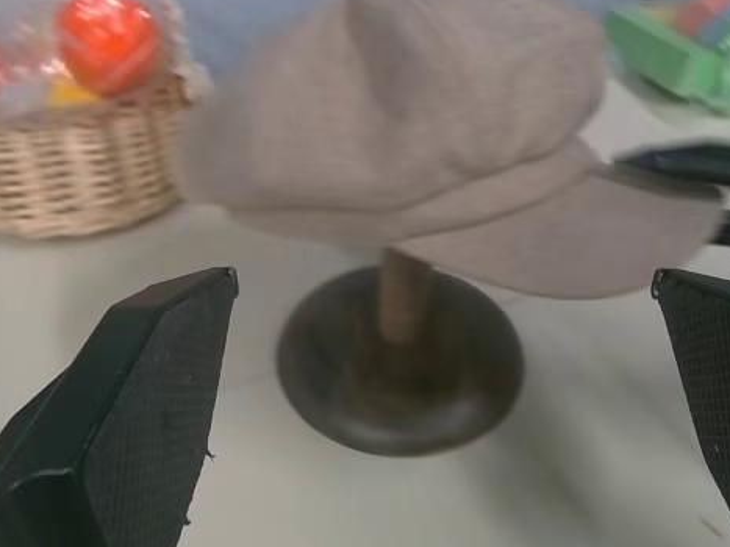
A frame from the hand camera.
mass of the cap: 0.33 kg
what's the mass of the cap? the cap's mass is 0.33 kg.
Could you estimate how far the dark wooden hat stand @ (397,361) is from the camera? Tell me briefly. About 36.6 cm from the camera.
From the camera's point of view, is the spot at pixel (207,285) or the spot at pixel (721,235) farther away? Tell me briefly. The spot at pixel (721,235) is farther.
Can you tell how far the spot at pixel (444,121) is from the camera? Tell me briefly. Somewhere near 21.5 cm.
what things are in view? a greyish-beige cap on a dark round-based stand, a wicker basket with a red-orange ball and other colourful things, a green object, and dark gripper fingers.
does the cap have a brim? yes, it has a brim sticking out to the right.
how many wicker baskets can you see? just one
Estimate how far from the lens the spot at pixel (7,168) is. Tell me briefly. Looks like 45.3 cm.
